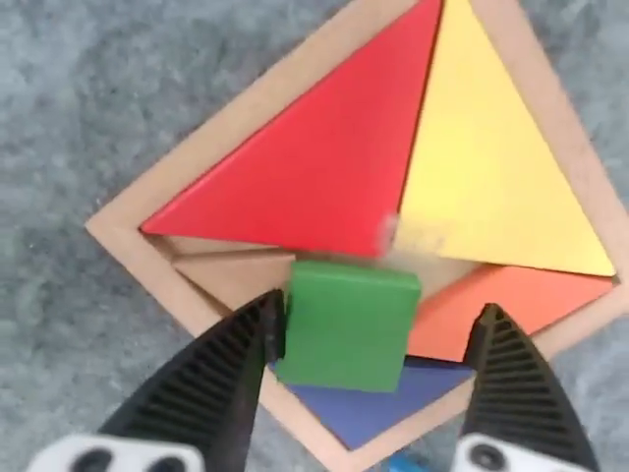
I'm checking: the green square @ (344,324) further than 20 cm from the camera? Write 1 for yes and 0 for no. 0
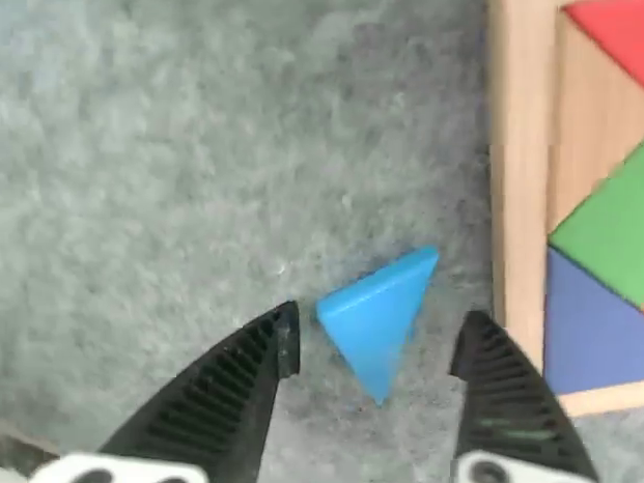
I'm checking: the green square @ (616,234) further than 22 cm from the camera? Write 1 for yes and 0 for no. 0
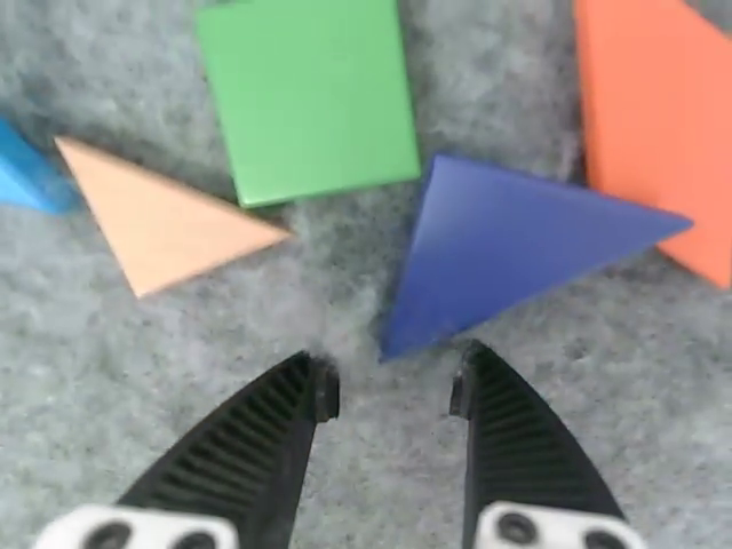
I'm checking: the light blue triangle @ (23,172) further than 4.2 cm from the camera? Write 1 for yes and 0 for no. 1
